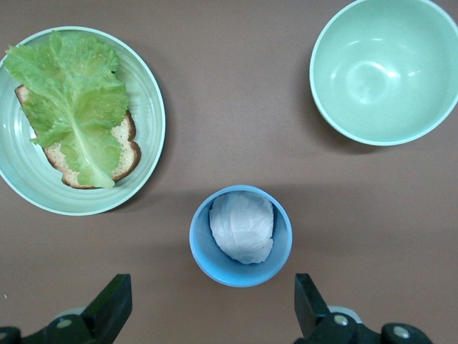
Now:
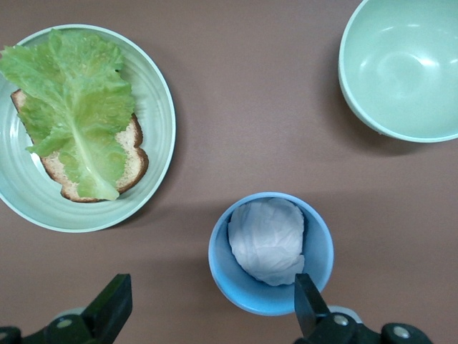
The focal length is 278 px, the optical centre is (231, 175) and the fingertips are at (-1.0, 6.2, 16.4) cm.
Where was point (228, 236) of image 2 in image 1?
[209, 221]
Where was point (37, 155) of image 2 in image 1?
[40, 146]
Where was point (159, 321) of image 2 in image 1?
[150, 294]
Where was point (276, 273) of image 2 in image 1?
[249, 253]
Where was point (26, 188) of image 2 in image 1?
[29, 175]
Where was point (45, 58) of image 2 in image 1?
[46, 56]
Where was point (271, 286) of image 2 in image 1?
[244, 264]
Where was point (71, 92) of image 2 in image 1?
[71, 90]
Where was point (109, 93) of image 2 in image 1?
[105, 92]
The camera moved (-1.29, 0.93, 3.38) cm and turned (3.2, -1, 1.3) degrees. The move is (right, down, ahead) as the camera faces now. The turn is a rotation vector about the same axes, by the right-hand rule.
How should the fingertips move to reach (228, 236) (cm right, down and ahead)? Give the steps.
Match in image 1: (209, 221)
Lens distortion: small
With the camera's turn undone = (209, 221) rotated by (-3.2, 1, -1.3) degrees = (215, 237)
Parallax in x = 215 - 228 = -13 px
Pixels from centre = 215 - 231 = -16 px
Depth = (focal length * move right - pixels from centre * move ahead) / parallax = (278 * (-1.29) - (-16) * 3.38) / (-13) = (-358.62 - (-54.08)) / (-13) = -304.54 / (-13) = 23.4 cm
Right of the camera = (x - centre x) * depth / focal length = (228 - 231) * 23.4 / 278 = -0.3 cm
Down from the camera = (y - centre y) * depth / focal length = (236 - 175) * 23.4 / 278 = 5.1 cm
From the fingertips = (right, down, depth) - fingertips = (-0.3, 5.1, 23.4) - (-1.0, 6.2, 16.4) = (0.7, -1.1, 7.0) cm
Would closing now pinch that exact spot? no
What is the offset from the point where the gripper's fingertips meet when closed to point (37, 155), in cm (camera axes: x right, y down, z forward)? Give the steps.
Match in image 1: (40, 146)
Lens distortion: small
With the camera's turn undone = (40, 146) rotated by (-3.2, 1, -1.3) degrees = (47, 166)
Parallax in y = 166 - 155 = 11 px
Pixels from centre = 166 - 175 = -9 px
Depth = (focal length * move down - pixels from centre * move ahead) / parallax = (278 * 0.93 - (-9) * 3.38) / 11 = (258.54 - (-30.42)) / 11 = 288.96 / 11 = 26.3 cm
Right of the camera = (x - centre x) * depth / focal length = (37 - 231) * 26.3 / 278 = -18.4 cm
Down from the camera = (y - centre y) * depth / focal length = (155 - 175) * 26.3 / 278 = -1.9 cm
From the fingertips = (right, down, depth) - fingertips = (-18.4, -1.9, 26.3) - (-1.0, 6.2, 16.4) = (-17.4, -8.1, 9.9) cm
Would closing now pinch that exact spot? no
